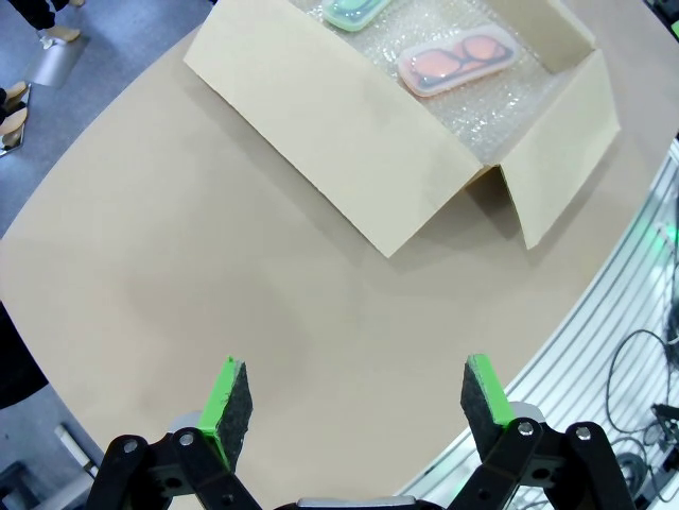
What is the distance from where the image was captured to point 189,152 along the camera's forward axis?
0.411m

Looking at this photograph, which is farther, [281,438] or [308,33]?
[281,438]

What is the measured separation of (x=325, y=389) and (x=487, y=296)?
0.671 ft

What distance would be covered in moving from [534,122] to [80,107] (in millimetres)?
1900

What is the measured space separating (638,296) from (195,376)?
72.9 centimetres

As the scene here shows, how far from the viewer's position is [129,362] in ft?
1.280

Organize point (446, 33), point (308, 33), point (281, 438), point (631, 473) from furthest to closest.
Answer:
point (631, 473) > point (446, 33) > point (281, 438) > point (308, 33)

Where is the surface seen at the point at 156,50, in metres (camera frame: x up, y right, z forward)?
(0.971, -0.845, 1.453)

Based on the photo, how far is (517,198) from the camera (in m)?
0.330

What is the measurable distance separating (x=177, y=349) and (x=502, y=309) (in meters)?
0.365

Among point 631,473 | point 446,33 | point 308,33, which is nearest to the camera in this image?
point 308,33

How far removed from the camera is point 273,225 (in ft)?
1.334

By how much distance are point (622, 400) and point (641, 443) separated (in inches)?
5.47

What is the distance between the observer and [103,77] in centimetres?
144.5

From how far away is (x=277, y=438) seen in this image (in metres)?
0.389

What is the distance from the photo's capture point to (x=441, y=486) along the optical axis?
52.0 centimetres

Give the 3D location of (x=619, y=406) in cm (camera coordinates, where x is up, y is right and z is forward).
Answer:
(-26.7, 51.3, 53.6)

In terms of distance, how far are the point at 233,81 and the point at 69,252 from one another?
0.289 metres

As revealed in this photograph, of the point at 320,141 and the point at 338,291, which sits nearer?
the point at 320,141

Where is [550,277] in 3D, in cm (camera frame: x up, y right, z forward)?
(-2.0, 25.0, 40.9)

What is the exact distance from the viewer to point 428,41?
42.0 centimetres

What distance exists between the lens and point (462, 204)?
414 millimetres
